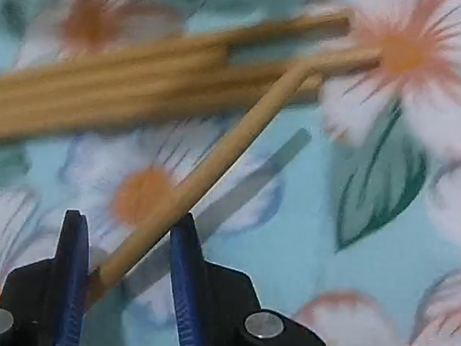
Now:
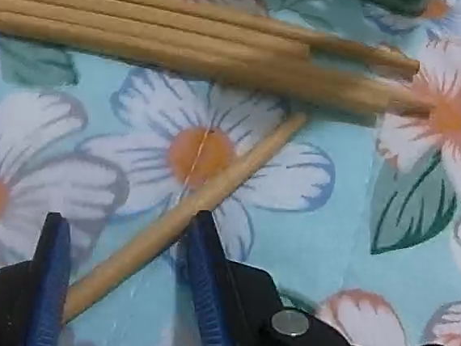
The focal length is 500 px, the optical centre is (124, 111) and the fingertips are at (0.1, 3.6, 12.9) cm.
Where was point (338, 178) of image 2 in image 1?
[287, 177]
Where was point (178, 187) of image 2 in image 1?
[129, 229]
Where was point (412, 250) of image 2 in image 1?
[384, 230]
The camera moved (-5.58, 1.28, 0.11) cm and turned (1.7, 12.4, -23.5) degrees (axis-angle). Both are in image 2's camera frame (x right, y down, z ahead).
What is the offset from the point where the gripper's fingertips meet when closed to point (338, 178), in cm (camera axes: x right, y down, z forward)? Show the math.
Same point in image 1: (287, 177)
Lens distortion: large, but it has little effect on this depth
Without the rotation = (287, 177) rotated by (-1.7, -12.4, 23.5) degrees = (136, 225)
Parallax in x = 136 - 338 = -202 px
Pixels from centre = 136 - 124 = 12 px
Depth = (focal length * move right - pixels from centre * move ahead) / parallax = (500 * (-5.58) - 12 * 0.11) / (-202) = (-2790 - 1.32) / (-202) = -2791.32 / (-202) = 13.8 cm
Right of the camera ~ 6.4 cm
Down from the camera ~ 2.0 cm
Offset = (right, down, depth) - fingertips = (6.4, 2.0, 13.8) - (0.1, 3.6, 12.9) = (6.3, -1.6, 0.9) cm
Between the fingers? no
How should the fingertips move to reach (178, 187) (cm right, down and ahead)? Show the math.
Same point in image 1: (129, 229)
Lens distortion: small
Without the rotation = (129, 229) rotated by (-1.7, -12.4, 23.5) degrees = (-31, 218)
Parallax in x = -31 - 178 = -209 px
Pixels from centre = -31 - 124 = -155 px
Depth = (focal length * move right - pixels from centre * move ahead) / parallax = (500 * (-5.58) - (-155) * 0.11) / (-209) = (-2790 - (-17.05)) / (-209) = -2772.95 / (-209) = 13.3 cm
Right of the camera = (x - centre x) * depth / focal length = (178 - 124) * 13.3 / 500 = 1.4 cm
Down from the camera = (y - centre y) * depth / focal length = (187 - 111) * 13.3 / 500 = 2.0 cm
Offset = (right, down, depth) - fingertips = (1.4, 2.0, 13.3) - (0.1, 3.6, 12.9) = (1.3, -1.6, 0.4) cm
Between the fingers? maybe
